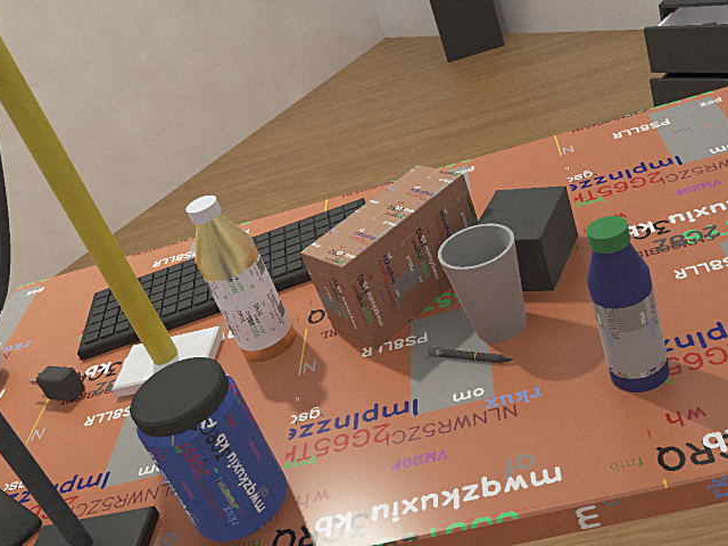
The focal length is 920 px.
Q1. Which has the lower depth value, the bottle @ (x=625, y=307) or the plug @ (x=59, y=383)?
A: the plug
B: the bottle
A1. B

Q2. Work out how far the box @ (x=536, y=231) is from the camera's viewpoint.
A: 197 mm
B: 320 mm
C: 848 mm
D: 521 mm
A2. C

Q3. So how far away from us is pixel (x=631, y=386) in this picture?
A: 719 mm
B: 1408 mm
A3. A

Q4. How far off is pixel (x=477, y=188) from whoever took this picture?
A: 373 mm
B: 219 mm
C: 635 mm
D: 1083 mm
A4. D

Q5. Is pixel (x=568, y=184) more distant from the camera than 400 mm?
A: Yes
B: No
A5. A

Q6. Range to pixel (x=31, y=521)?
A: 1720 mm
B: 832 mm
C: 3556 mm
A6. B

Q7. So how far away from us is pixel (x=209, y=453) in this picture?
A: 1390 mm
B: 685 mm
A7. B

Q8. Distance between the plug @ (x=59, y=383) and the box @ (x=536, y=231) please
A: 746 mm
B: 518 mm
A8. B

